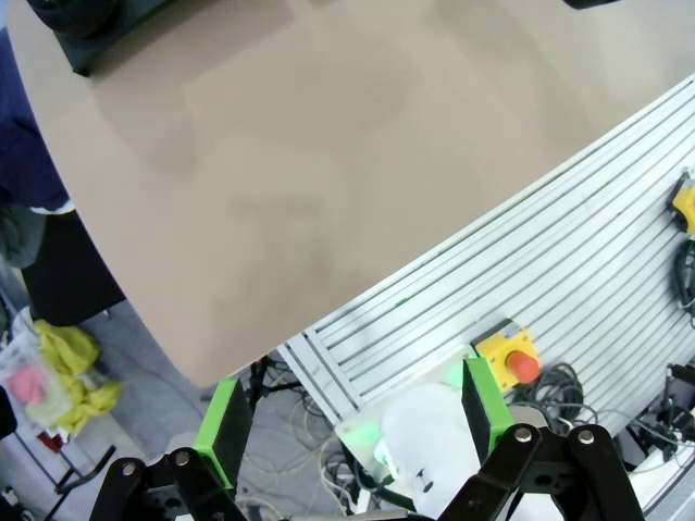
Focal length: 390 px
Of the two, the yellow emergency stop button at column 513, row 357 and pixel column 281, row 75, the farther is the yellow emergency stop button at column 513, row 357.
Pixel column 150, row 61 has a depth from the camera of 34.3 cm.
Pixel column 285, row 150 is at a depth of 37.4 cm.
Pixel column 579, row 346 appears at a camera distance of 60.1 cm.
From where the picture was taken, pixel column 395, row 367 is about 56.7 cm away.
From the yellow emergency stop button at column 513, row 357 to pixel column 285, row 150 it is 40.1 cm.
